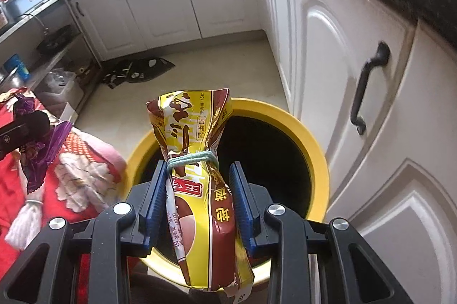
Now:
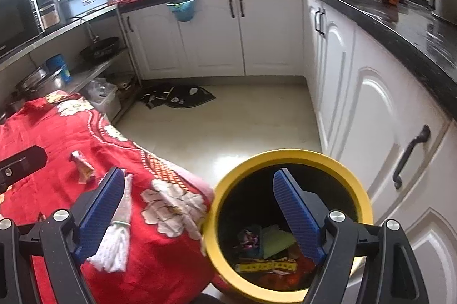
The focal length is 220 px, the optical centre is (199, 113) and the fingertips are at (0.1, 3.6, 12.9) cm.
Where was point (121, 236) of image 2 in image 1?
[32, 215]
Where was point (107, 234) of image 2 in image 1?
[20, 214]
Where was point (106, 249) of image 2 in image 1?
[17, 228]
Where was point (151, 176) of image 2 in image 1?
[61, 150]
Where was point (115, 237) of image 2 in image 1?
[26, 216]
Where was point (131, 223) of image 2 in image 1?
[43, 201]
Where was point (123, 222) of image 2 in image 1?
[34, 200]
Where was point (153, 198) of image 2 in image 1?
[62, 173]
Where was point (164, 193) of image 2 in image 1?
[68, 166]
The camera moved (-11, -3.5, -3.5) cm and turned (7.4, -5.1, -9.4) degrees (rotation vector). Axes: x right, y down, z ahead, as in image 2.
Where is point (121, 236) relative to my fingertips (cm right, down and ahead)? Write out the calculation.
Same point in image 1: (32, 215)
Lens distortion: too large to triangulate
Estimated depth ≈ 22.4 cm
Right of the camera ≈ -9.4 cm
Down from the camera ≈ 15.0 cm
From the fingertips = (right, down, depth) - fingertips = (-9.4, 15.0, 22.4) - (0.1, 3.6, 12.9) = (-9.5, 11.4, 9.5) cm
Would closing now pinch that exact spot? no
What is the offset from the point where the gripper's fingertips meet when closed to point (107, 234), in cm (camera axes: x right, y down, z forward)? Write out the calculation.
Same point in image 1: (20, 214)
Lens distortion: too large to triangulate
Estimated depth ≈ 21.8 cm
Right of the camera ≈ -11.1 cm
Down from the camera ≈ 14.6 cm
From the fingertips = (right, down, depth) - fingertips = (-11.1, 14.6, 21.8) - (0.1, 3.6, 12.9) = (-11.2, 11.0, 8.9) cm
Would closing now pinch that exact spot? no
